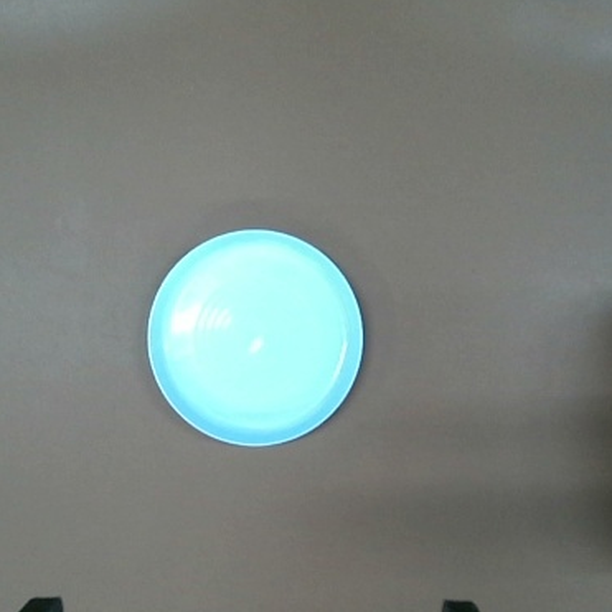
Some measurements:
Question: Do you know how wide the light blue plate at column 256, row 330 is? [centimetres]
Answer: Around 18.4 centimetres, I'd say.

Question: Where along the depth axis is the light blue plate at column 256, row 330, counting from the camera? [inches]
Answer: Its depth is about 22.0 inches.

